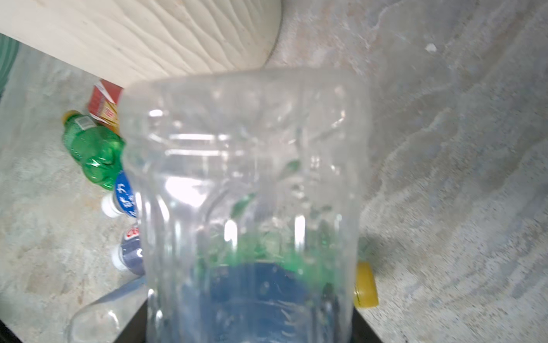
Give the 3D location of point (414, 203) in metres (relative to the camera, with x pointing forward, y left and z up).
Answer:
(0.243, -0.118, -0.024)

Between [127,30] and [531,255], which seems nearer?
[127,30]

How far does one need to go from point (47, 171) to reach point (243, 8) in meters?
0.438

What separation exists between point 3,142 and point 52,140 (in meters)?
0.171

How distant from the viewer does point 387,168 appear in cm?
25.3

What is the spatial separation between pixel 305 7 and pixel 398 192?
0.714ft

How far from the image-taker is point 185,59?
22.2 centimetres

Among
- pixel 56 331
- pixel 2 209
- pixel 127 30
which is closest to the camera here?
pixel 127 30

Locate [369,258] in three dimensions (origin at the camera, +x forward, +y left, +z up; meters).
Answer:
(0.248, -0.081, -0.070)

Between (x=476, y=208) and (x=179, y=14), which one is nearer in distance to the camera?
(x=179, y=14)

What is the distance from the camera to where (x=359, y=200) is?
0.256 metres

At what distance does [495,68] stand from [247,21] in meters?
0.217

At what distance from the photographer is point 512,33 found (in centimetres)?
23.8

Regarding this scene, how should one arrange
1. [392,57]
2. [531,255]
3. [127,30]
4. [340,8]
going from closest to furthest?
[127,30], [531,255], [392,57], [340,8]

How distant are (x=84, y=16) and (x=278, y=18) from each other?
209 mm

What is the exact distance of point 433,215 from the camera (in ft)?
0.780

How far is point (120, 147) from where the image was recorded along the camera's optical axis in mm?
311

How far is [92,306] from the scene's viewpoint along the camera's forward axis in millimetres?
280

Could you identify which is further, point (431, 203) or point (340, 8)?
point (340, 8)

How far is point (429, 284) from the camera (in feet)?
0.762

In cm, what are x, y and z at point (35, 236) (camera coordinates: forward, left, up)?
(40.2, 39.7, -10.1)

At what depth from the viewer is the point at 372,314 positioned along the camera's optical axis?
0.242 meters

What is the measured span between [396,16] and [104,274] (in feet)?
1.486
